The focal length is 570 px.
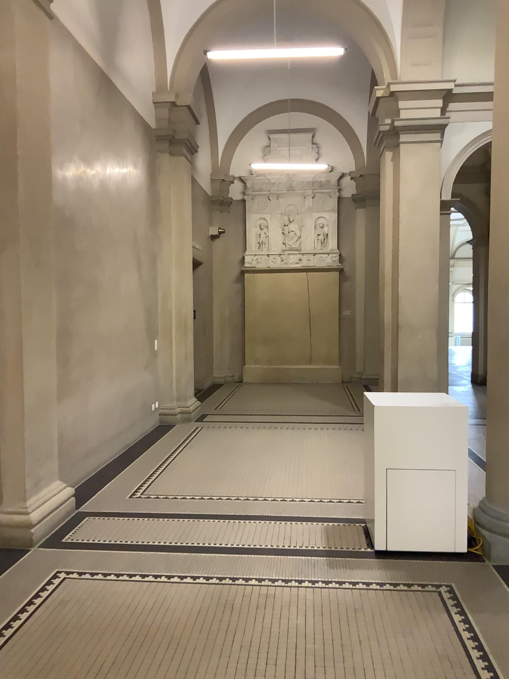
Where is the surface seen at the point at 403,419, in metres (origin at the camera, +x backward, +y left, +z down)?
(-3.72, -0.98, 0.57)

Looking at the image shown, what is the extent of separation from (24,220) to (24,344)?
0.87 metres

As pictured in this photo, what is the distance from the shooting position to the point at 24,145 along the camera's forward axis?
3.98 metres

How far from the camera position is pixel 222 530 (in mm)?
4184

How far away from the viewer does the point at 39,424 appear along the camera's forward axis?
4.19 meters

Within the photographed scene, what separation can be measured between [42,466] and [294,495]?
207 centimetres

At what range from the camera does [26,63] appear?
160 inches

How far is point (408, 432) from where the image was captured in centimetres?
372

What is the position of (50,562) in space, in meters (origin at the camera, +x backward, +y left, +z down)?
(-3.66, 1.31, 1.49)

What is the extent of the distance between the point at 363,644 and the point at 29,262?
317 cm

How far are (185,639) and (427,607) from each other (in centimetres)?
131

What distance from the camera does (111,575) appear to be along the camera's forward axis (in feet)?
11.4

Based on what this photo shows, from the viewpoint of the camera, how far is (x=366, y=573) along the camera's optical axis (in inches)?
137

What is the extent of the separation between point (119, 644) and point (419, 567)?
1.88m

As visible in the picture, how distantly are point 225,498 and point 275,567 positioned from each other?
1341 millimetres

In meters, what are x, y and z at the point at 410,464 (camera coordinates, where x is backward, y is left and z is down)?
(-3.72, -1.04, 0.87)

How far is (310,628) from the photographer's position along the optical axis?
113 inches

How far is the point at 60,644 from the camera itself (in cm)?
276
